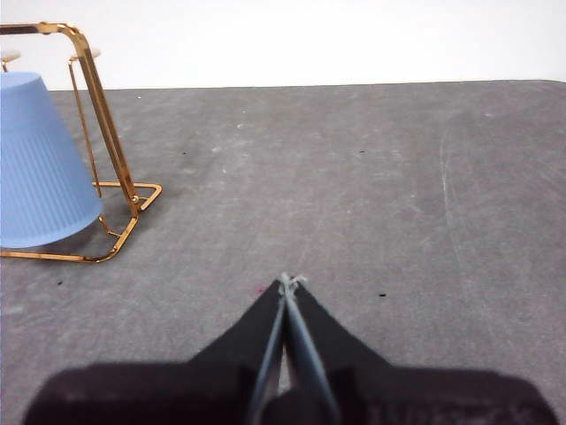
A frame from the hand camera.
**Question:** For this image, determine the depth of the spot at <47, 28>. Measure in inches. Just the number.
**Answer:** 11.1

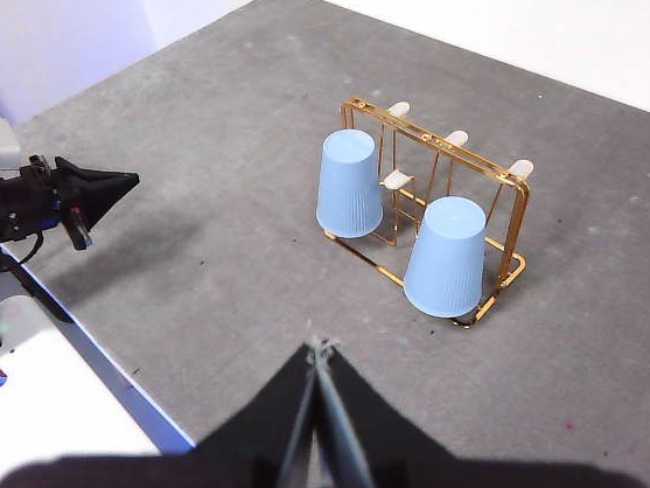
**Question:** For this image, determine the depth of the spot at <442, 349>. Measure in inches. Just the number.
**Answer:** 22.1

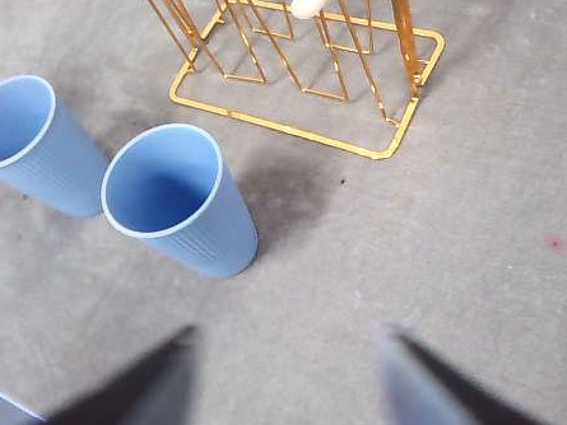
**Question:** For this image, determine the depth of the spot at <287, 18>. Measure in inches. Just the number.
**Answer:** 20.6

